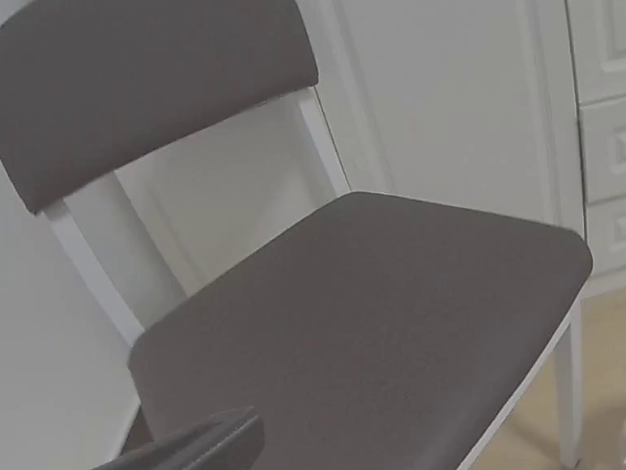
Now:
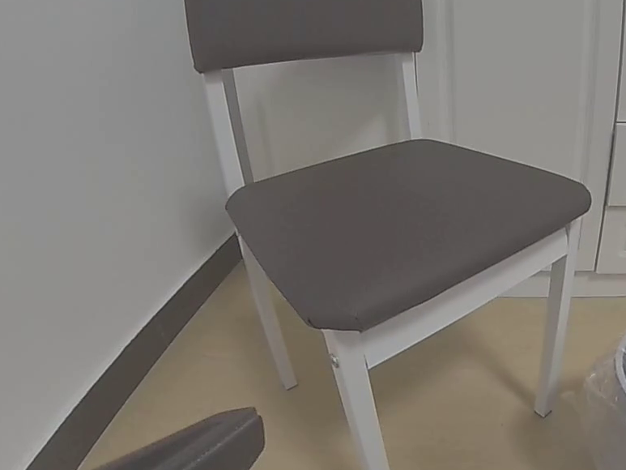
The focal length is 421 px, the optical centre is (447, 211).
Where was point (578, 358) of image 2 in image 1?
[595, 386]
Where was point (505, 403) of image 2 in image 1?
[528, 463]
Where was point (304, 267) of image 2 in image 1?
out of view
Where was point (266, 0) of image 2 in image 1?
[87, 86]
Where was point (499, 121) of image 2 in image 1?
[438, 140]
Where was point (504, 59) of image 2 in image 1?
[425, 63]
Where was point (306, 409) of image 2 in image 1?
out of view
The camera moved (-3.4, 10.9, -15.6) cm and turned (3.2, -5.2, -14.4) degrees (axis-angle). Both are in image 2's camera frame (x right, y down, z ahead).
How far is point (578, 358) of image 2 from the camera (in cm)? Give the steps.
Match in image 1: (595, 386)
Lens distortion: too large to triangulate
Depth ≈ 83.0 cm
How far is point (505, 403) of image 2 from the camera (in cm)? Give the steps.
Match in image 1: (528, 463)
Lens distortion: too large to triangulate
Depth ≈ 73.1 cm
